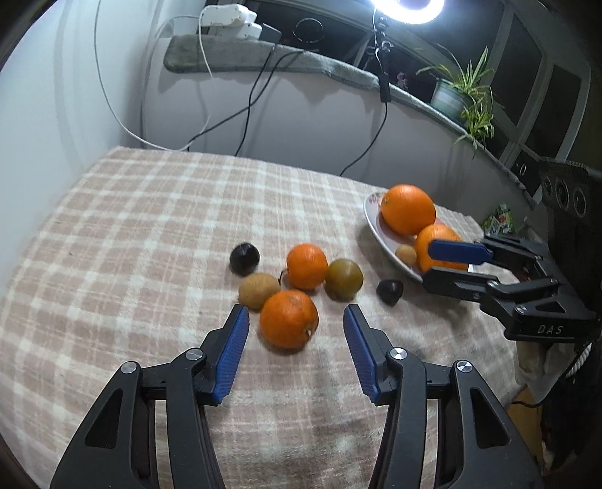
If a printed copy of the photo were rotated by 180 degrees twice, where would the tan round fruit at (406, 253) be, right or left?

right

Would moving the green fruit at (343, 274) a bit to the left, as the camera sees it, bring it sideways closer to the dark fruit at (245, 255)?

yes

Does nudging the dark fruit at (245, 255) on its right side, as the camera sees it, move it closer or farther, relative to the tan round fruit at (406, 253)?

farther

